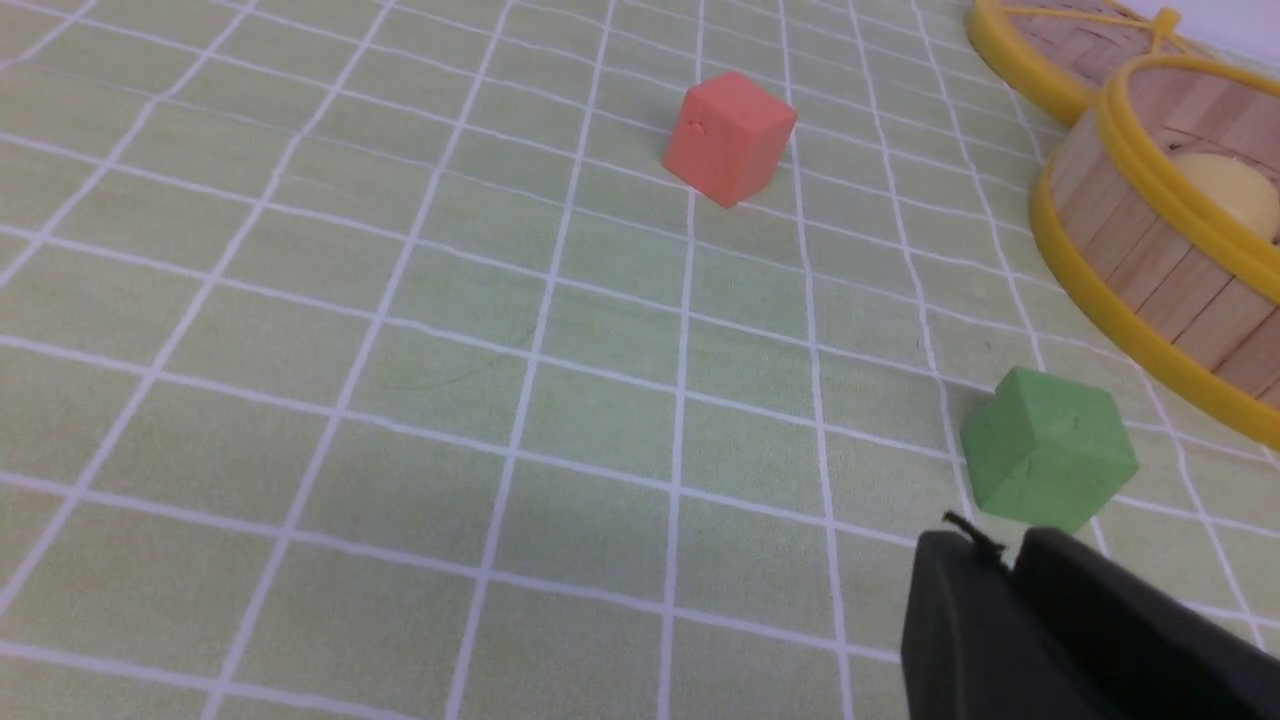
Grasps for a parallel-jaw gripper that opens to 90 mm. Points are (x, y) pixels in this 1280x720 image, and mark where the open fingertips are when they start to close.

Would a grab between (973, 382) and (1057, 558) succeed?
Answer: Yes

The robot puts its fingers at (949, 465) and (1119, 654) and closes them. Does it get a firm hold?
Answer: No

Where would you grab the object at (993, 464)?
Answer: [[956, 390], [1108, 553]]

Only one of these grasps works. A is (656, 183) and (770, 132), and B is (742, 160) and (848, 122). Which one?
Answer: A

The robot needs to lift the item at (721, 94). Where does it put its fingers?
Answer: [[669, 123], [776, 195]]

